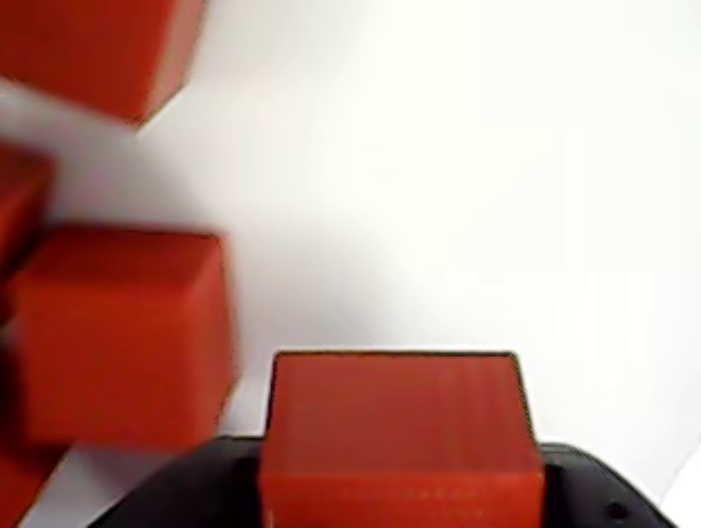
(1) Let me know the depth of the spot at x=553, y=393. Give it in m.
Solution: 0.163 m
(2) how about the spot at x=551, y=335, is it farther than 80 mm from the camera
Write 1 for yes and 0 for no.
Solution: 1
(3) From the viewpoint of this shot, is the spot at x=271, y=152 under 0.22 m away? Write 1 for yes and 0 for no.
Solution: 1
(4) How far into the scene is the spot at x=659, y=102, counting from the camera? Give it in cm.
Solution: 14.7 cm
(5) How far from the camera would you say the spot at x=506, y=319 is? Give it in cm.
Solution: 16.0 cm
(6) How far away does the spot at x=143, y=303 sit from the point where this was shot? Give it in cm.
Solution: 14.4 cm
